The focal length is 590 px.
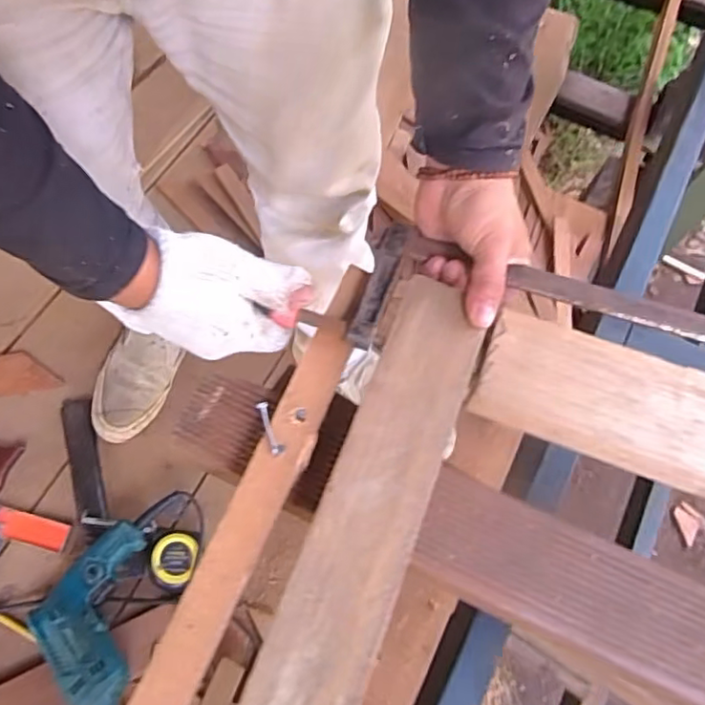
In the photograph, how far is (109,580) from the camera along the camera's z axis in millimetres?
730

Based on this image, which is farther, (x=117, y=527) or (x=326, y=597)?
(x=117, y=527)

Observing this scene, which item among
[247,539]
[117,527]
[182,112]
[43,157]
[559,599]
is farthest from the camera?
[182,112]

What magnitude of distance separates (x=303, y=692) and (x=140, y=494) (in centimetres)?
57.8

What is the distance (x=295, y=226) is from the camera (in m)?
0.652

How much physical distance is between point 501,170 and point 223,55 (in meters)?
0.246

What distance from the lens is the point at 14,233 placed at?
0.324m

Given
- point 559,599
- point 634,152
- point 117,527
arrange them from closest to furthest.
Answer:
point 559,599 → point 117,527 → point 634,152

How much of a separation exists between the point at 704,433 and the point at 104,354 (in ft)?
2.610

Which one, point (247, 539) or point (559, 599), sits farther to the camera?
point (559, 599)

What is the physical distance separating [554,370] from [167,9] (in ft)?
1.307

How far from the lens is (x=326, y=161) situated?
1.806 ft

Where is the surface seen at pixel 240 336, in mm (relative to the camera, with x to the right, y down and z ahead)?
(-80, -12, 406)

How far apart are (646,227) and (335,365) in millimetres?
427

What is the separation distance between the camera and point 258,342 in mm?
417

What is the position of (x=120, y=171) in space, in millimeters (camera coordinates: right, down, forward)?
(-212, -165, 505)

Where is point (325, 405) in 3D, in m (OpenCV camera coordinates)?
(-0.022, 0.036, 0.416)

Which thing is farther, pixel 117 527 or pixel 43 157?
pixel 117 527

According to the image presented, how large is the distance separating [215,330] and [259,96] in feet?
0.734

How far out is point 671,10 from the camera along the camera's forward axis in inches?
55.37

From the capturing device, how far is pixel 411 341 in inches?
16.70

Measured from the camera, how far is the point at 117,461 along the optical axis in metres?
0.849

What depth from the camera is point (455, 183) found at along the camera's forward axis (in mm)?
435
